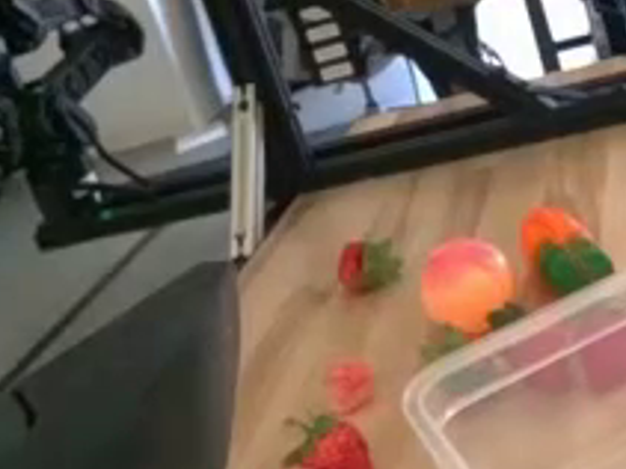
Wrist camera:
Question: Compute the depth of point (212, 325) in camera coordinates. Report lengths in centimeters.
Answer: The depth is 9.1 centimetres.

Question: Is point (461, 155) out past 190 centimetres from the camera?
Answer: No.

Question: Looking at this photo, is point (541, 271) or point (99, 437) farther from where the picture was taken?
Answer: I'd go with point (541, 271).

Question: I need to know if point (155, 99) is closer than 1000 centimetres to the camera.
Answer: Yes.

